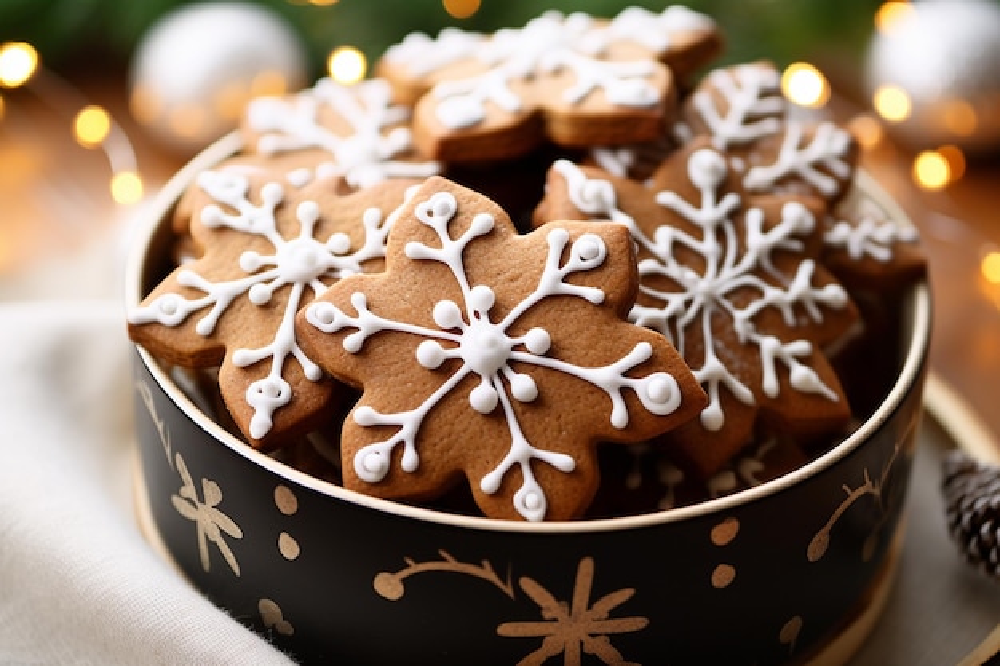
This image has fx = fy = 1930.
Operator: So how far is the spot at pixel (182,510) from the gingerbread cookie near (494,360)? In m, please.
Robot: 0.08 meters
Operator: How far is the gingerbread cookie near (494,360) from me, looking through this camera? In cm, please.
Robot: 38 centimeters
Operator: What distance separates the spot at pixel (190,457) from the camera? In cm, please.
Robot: 40 centimeters
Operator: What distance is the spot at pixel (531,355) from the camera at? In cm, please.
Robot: 39 centimeters
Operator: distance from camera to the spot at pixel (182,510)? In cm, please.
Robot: 42 centimeters
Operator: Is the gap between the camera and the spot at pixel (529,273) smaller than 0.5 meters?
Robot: yes
